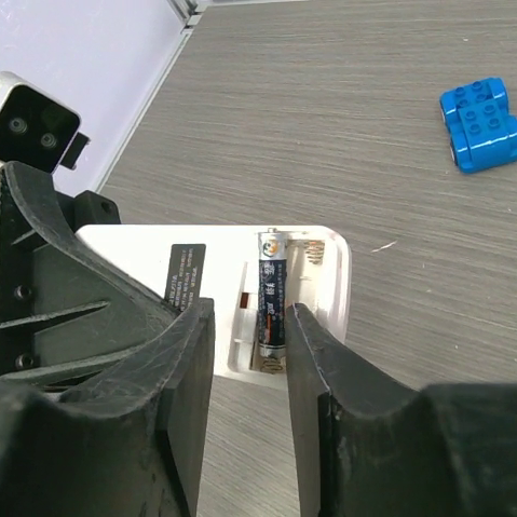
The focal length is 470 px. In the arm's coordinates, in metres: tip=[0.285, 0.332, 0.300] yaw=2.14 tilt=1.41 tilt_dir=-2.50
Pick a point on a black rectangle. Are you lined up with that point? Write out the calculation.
Black rectangle: at (187, 254)
Spot straight below the gripper: (256, 319)
Error right in the image ~ -0.027 m
Error up in the image ~ 0.029 m
Image right, in the arm's axes = (cos(yaw), sin(yaw)) = (cos(2.14), sin(2.14)) = (-0.539, 0.842)
Image up, in the arm's axes = (-sin(yaw), cos(yaw)) = (-0.842, -0.539)
Move = error right * image right + error up * image up = -0.027 * (-0.539, 0.842) + 0.029 * (-0.842, -0.539) = (-0.010, -0.038) m
Goal = tip + move = (0.285, 0.332) + (-0.010, -0.038) = (0.275, 0.294) m
Distance to move = sqrt((-0.010)**2 + (-0.038)**2) = 0.039 m
Lined up (within 0.02 m)? 0.039 >= 0.02, so no
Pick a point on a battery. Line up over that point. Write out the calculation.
Battery: at (273, 250)
Spot straight below the gripper: (256, 319)
Error right in the image ~ 0.009 m
Error up in the image ~ 0.020 m
Image right, in the arm's axes = (cos(yaw), sin(yaw)) = (cos(2.14), sin(2.14)) = (-0.539, 0.842)
Image up, in the arm's axes = (-sin(yaw), cos(yaw)) = (-0.842, -0.539)
Move = error right * image right + error up * image up = 0.009 * (-0.539, 0.842) + 0.020 * (-0.842, -0.539) = (-0.022, -0.003) m
Goal = tip + move = (0.285, 0.332) + (-0.022, -0.003) = (0.263, 0.329) m
Distance to move = sqrt((-0.022)**2 + (-0.003)**2) = 0.022 m
Lined up already (within 0.02 m)? 0.022 >= 0.02, so no
